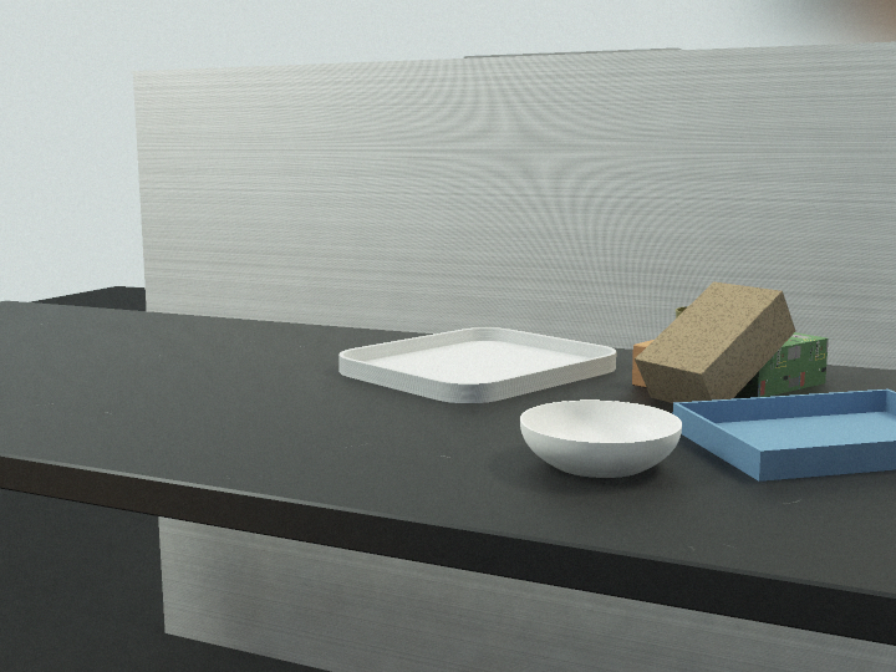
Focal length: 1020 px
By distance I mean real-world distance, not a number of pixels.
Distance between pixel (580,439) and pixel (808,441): 18.4 centimetres
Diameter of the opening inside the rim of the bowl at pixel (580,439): 11.9 centimetres
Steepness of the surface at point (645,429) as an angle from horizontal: 55 deg
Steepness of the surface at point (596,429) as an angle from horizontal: 46 deg
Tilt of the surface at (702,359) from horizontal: 31 deg
